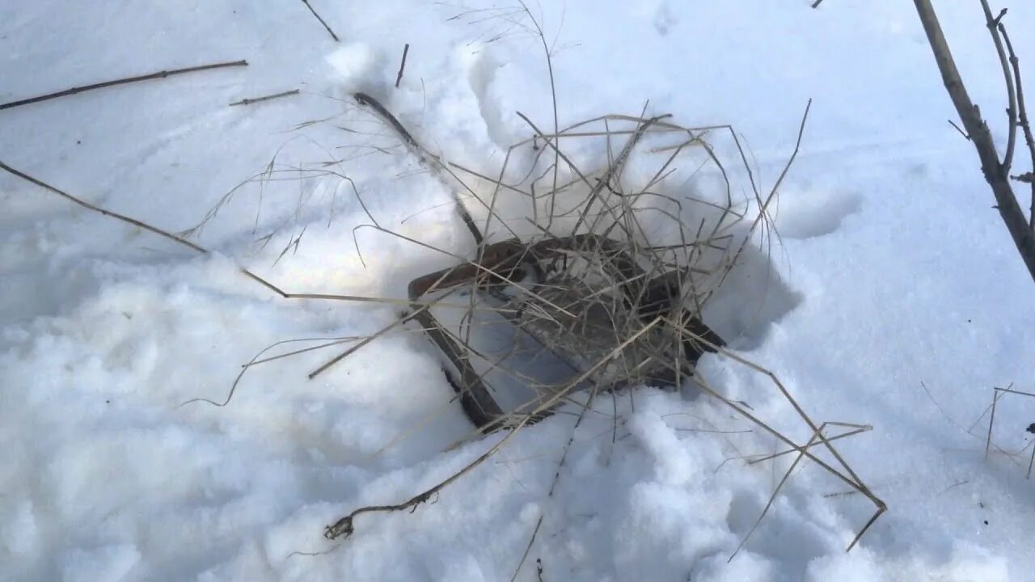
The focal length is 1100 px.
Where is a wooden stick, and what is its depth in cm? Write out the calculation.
Position in the image: (265, 98)
Edges: (230, 105), (297, 91)
Size in pixels = sqrt((297 - 230)**2 + (105 - 91)**2) = 68 px
True size ~ 9.0 cm
Depth = focal length * true size / size in pixels = 1100 * 9.0 / 68 = 145.6 cm
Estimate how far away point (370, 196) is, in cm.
137.0
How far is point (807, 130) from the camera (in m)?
1.442
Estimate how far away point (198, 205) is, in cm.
134.5
